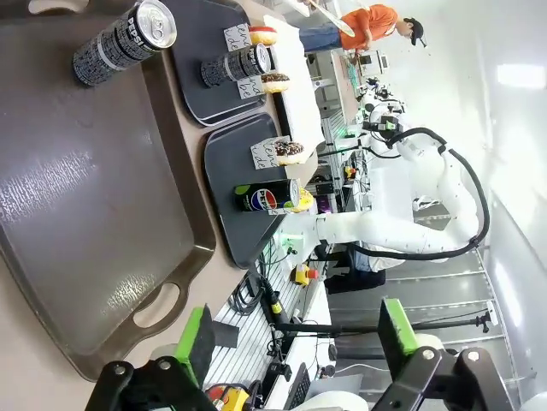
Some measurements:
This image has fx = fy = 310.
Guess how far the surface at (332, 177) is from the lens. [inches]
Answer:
~111.6 in
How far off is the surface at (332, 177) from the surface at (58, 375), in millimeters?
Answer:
~2762 mm
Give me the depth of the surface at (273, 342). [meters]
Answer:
~1.020 m
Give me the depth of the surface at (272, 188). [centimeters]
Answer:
~53.6 cm
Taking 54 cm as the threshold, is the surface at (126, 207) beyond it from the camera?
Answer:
no
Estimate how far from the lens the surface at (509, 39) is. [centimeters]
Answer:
~259.9 cm
